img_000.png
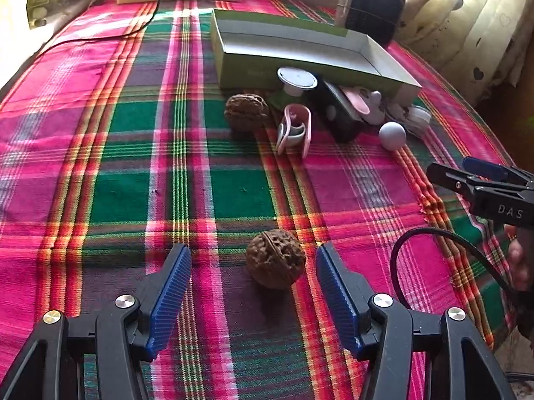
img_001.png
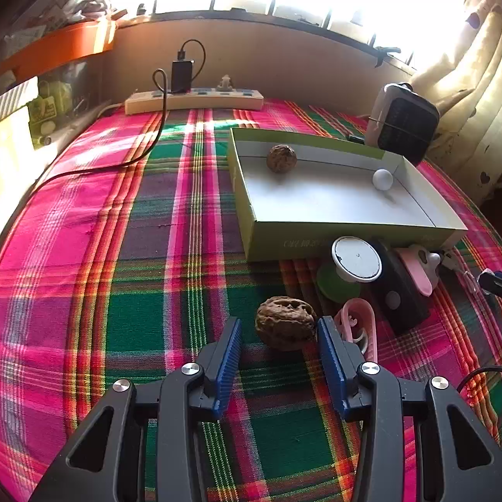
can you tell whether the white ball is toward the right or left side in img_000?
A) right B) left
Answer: A)
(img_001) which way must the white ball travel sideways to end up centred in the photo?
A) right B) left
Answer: B)
